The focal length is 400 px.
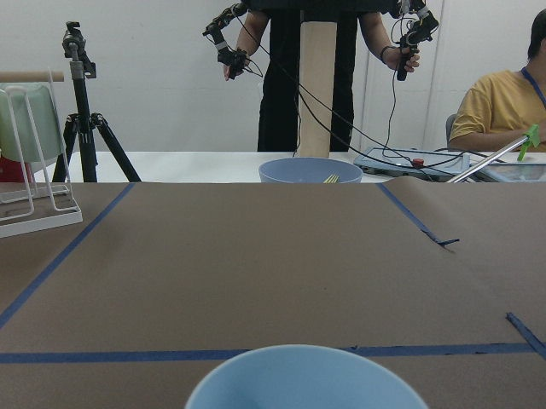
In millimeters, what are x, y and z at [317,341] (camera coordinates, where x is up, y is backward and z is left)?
(-99, -291, -32)

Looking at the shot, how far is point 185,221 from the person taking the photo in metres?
0.493

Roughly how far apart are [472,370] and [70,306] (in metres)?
0.307

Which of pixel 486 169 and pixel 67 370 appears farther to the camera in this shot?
pixel 486 169

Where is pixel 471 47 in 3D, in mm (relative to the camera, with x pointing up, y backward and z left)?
(959, -2375, -1187)

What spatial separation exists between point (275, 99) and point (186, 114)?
102.6 centimetres

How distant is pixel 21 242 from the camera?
433 mm

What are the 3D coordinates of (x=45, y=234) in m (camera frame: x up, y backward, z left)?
(-0.032, -0.453, 0.261)

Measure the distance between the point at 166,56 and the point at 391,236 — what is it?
84.17 inches

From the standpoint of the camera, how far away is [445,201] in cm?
57.7

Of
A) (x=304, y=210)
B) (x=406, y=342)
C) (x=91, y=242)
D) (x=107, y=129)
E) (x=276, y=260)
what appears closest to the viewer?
(x=406, y=342)

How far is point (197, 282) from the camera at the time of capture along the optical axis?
1.189 feet

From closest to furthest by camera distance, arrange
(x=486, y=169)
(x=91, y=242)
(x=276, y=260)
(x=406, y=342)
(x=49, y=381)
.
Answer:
(x=49, y=381) → (x=406, y=342) → (x=276, y=260) → (x=91, y=242) → (x=486, y=169)

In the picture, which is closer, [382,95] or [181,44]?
[181,44]

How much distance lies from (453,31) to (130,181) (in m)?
2.238

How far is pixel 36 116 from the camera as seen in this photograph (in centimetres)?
46.6

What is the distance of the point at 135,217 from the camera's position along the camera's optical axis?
19.76 inches

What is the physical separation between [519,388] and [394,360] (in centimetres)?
7.7

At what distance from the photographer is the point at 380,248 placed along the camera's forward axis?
43.3 centimetres

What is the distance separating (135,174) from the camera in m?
0.859

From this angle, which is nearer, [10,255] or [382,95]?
[10,255]

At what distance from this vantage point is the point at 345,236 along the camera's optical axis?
0.460 meters

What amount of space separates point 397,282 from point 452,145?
1357 mm
